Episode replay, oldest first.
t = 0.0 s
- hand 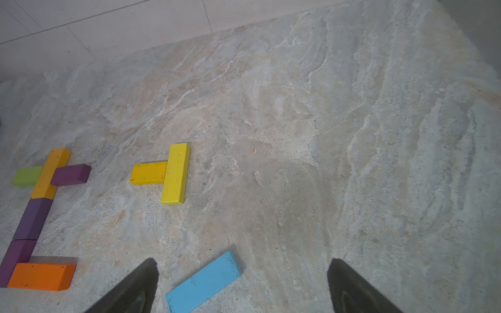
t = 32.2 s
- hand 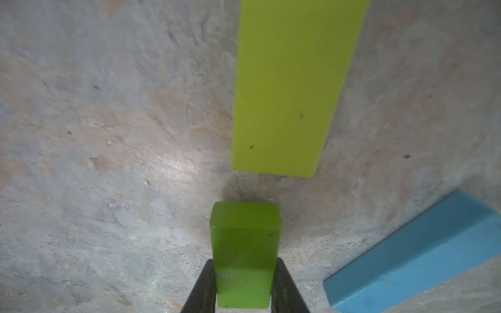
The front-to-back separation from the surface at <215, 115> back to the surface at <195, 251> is 41 mm.
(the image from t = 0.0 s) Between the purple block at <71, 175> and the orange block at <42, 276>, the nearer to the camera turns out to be the orange block.
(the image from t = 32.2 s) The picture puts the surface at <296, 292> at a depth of 68 mm.
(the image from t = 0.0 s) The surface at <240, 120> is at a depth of 295 mm.
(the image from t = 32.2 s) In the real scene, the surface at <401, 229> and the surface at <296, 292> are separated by 70 mm, point to point.
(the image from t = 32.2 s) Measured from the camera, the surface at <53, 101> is 70 mm away.
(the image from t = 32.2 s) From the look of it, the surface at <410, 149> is 73 mm from the camera.
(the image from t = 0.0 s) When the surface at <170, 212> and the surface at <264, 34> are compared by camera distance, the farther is the surface at <264, 34>.
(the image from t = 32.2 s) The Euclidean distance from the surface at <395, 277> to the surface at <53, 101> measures 175 mm.
